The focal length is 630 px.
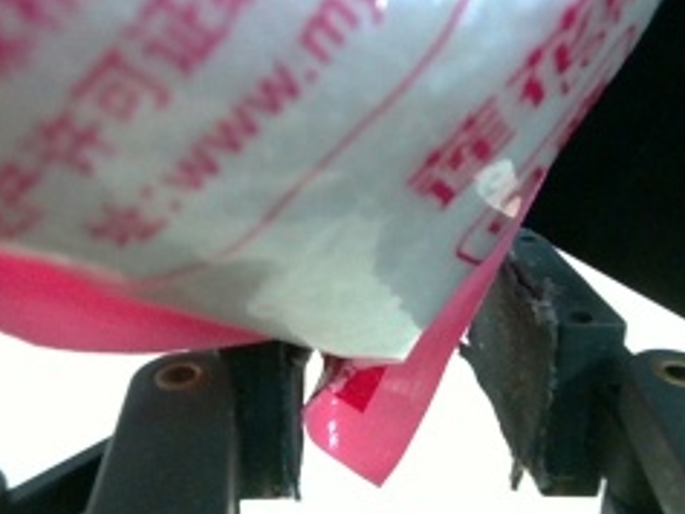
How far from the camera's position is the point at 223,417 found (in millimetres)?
66

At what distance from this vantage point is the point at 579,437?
78mm

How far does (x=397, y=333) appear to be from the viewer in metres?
0.070

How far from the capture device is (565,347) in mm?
74

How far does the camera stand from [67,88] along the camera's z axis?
4.6cm
